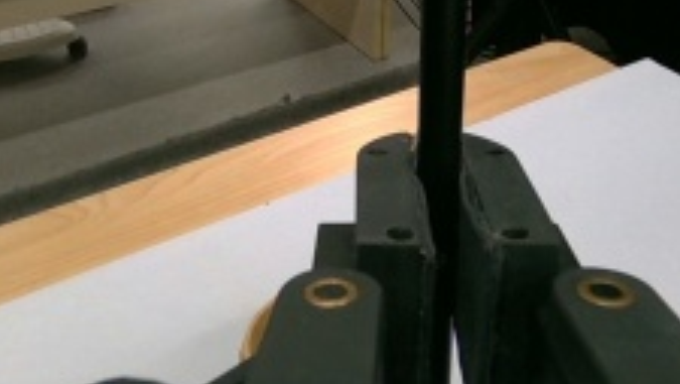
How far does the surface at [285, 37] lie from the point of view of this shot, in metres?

1.95 metres

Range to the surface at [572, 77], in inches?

24 inches

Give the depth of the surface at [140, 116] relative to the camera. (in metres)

1.64 metres

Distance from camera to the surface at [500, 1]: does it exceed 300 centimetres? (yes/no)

no

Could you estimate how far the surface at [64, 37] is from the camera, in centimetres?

177 centimetres

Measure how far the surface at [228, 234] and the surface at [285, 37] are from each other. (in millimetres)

1603 millimetres

